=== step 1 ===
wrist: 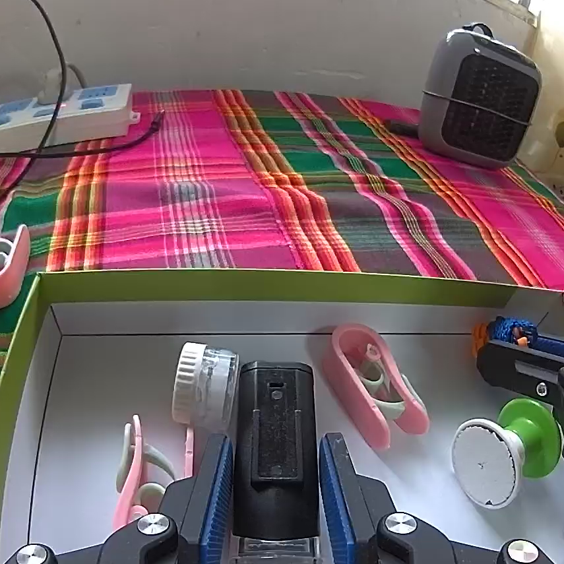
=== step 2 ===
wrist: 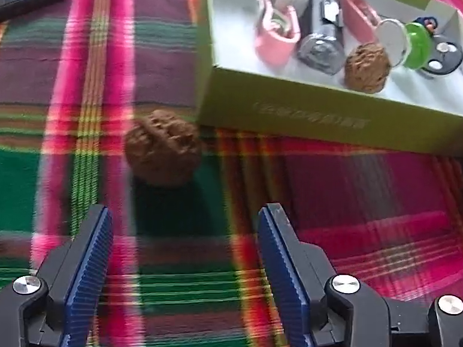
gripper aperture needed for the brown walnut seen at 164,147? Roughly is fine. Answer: 3 cm
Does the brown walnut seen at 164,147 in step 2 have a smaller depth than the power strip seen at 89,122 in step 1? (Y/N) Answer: Y
